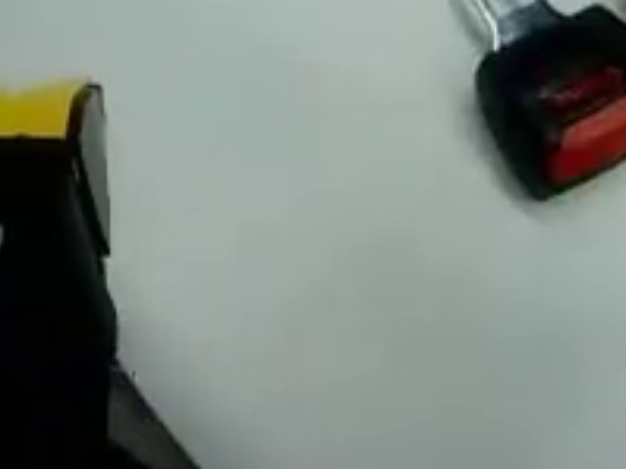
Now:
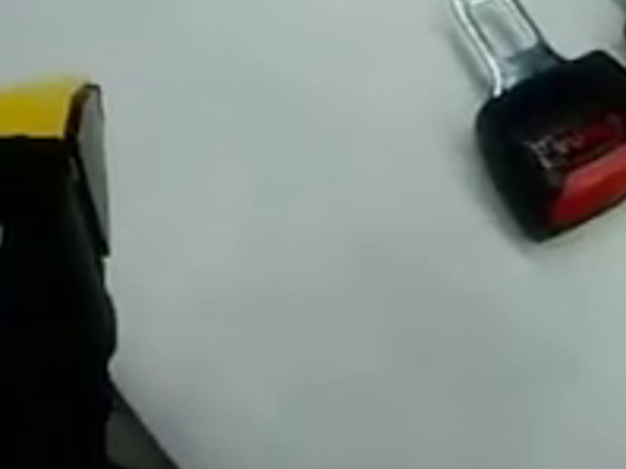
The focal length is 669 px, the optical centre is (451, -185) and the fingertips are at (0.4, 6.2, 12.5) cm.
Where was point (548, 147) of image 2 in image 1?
[548, 100]
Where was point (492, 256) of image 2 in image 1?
[494, 216]
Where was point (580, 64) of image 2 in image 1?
[579, 19]
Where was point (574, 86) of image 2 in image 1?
[573, 40]
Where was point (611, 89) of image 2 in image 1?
[612, 43]
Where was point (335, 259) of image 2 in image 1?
[338, 223]
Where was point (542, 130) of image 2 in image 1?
[542, 85]
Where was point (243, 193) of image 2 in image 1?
[247, 161]
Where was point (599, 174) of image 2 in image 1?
[600, 127]
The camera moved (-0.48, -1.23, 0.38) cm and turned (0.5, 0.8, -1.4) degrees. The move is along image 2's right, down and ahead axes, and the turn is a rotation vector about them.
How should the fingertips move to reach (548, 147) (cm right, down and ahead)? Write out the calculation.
Same point in image 1: (548, 100)
Lens distortion: too large to triangulate
Depth by eye ≈ 18.4 cm
Right of the camera ≈ 2.9 cm
Down from the camera ≈ 10.1 cm
From the fingertips = (right, down, depth) - fingertips = (2.9, 10.1, 18.4) - (0.4, 6.2, 12.5) = (2.5, 3.9, 5.9) cm
If I closed now, would that point be between the fingertips? no
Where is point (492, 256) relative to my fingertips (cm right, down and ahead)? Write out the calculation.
Same point in image 1: (494, 216)
Lens distortion: too large to triangulate
Depth by eye ≈ 17.9 cm
Right of the camera ≈ 1.3 cm
Down from the camera ≈ 14.0 cm
From the fingertips = (right, down, depth) - fingertips = (1.3, 14.0, 17.9) - (0.4, 6.2, 12.5) = (0.9, 7.8, 5.4) cm
If I closed now, would that point be between the fingertips? no
